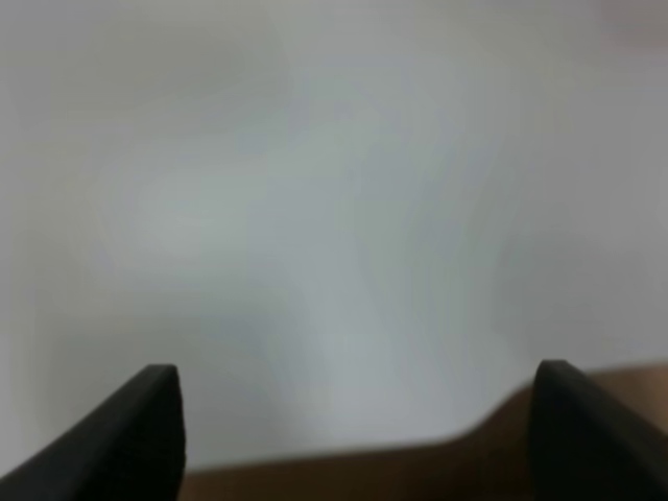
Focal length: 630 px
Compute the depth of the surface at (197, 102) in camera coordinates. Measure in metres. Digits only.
0.337

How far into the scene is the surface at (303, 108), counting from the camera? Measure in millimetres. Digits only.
339

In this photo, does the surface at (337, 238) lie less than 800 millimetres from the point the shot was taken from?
yes

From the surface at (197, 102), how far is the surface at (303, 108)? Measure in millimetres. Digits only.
56

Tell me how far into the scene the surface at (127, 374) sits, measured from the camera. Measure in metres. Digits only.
0.309

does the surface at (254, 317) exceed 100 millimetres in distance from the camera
yes

